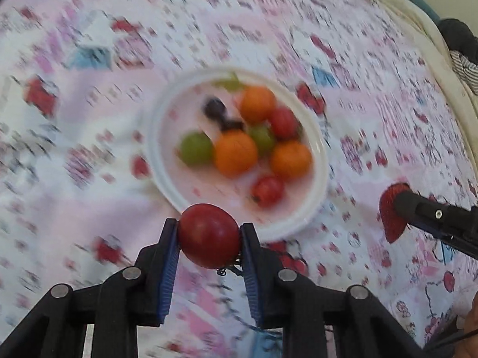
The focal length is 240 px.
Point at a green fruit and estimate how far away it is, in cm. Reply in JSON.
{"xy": [197, 148], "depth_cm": 22.1}
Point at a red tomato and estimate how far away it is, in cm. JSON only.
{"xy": [207, 231], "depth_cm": 11.0}
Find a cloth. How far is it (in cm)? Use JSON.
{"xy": [30, 190], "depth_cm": 16.8}
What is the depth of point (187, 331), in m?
0.160
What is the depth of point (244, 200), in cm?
23.6
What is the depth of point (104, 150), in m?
0.215
